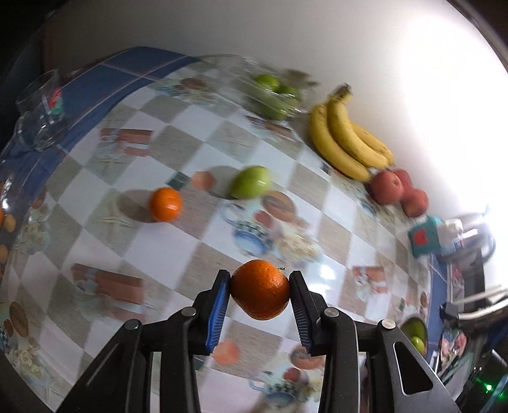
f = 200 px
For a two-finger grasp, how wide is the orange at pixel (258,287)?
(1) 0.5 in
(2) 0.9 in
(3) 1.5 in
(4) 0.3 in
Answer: 3
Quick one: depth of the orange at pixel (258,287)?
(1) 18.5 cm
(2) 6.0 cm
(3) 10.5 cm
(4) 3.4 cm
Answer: 3
